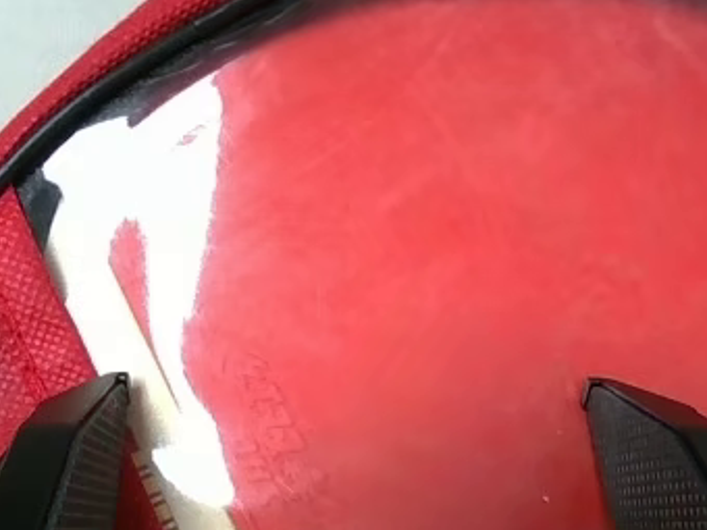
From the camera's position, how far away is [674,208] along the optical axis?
0.145 m

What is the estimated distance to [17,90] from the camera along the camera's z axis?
0.511 feet

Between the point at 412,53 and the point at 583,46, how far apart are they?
0.100ft

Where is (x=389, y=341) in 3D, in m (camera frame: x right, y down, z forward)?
(0.006, 0.013, 0.139)

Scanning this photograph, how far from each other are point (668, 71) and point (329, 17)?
2.38 inches

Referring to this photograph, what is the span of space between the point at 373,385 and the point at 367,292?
0.016 m

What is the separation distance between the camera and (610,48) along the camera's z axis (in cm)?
15.0

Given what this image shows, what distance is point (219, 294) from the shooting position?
5.37 inches

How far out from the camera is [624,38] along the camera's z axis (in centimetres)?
15.0

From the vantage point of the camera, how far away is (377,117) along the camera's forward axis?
14.7cm

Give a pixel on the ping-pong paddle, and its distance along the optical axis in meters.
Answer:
(599, 250), 0.144 meters

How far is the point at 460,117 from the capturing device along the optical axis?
14.8 centimetres

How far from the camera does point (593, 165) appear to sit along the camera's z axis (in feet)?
0.482

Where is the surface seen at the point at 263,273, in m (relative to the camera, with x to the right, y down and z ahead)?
(-0.015, 0.002, 0.139)
